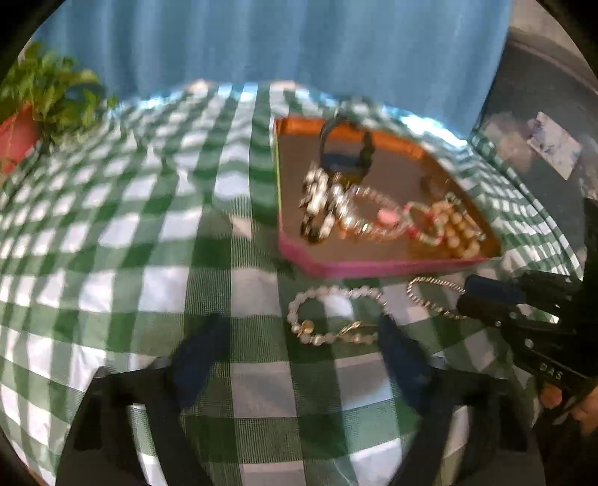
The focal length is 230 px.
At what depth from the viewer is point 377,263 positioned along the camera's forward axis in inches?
5.72

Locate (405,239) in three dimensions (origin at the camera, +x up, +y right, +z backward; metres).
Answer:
(0.012, 0.093, -0.186)

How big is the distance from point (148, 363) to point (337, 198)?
185 millimetres

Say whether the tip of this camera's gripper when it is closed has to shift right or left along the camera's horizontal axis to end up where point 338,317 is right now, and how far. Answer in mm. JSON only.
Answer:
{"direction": "right", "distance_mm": 24}

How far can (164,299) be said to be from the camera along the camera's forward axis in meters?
0.116

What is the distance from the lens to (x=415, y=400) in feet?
0.218

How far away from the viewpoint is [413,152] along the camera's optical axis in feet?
1.063

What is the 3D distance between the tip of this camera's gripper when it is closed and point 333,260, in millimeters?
49

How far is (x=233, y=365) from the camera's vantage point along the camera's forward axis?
10.6cm

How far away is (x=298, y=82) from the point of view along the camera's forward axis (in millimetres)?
430

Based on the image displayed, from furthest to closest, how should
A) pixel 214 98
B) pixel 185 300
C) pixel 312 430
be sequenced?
pixel 214 98 > pixel 185 300 > pixel 312 430

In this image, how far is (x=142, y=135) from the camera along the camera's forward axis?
246mm

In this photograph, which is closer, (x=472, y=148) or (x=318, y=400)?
(x=318, y=400)

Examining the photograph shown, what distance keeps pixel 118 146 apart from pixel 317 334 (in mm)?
349

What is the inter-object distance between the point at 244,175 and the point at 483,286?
226 millimetres

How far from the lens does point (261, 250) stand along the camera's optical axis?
0.499ft

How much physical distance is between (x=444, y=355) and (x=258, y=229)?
160 millimetres

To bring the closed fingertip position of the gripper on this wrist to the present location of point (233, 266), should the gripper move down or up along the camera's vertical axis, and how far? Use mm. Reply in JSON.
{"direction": "up", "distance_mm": 26}

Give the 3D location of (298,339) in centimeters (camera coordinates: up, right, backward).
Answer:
(-4.8, 0.0, -12.2)

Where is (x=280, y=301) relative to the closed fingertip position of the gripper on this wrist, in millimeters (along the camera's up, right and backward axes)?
(5, -11, -4)

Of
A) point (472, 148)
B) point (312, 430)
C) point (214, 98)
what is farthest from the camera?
point (472, 148)

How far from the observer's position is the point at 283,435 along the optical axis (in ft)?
0.288

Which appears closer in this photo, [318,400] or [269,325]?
[318,400]

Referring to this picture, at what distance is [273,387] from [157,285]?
0.090 metres

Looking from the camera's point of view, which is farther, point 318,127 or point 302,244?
point 318,127

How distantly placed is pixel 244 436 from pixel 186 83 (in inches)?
24.22

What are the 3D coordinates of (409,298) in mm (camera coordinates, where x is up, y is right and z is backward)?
(-33, 80, -150)
